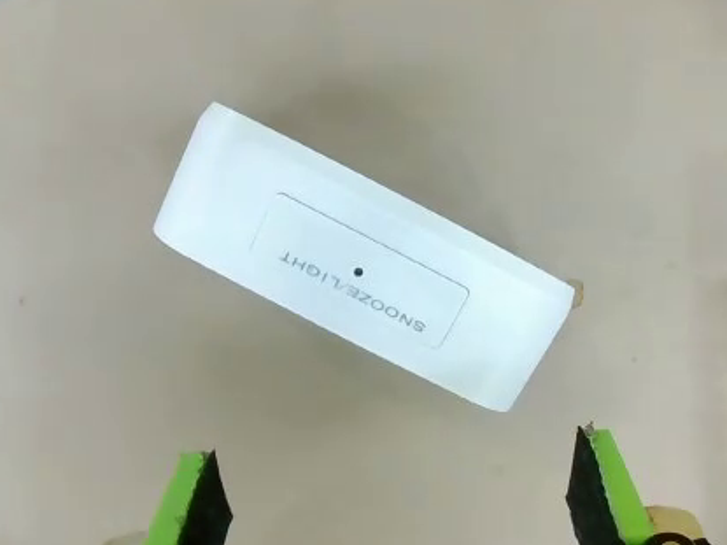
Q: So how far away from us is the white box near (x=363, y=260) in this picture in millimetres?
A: Approximately 193 mm.
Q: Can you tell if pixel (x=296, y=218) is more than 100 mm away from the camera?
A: Yes.
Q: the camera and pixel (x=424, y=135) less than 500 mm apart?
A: Yes.
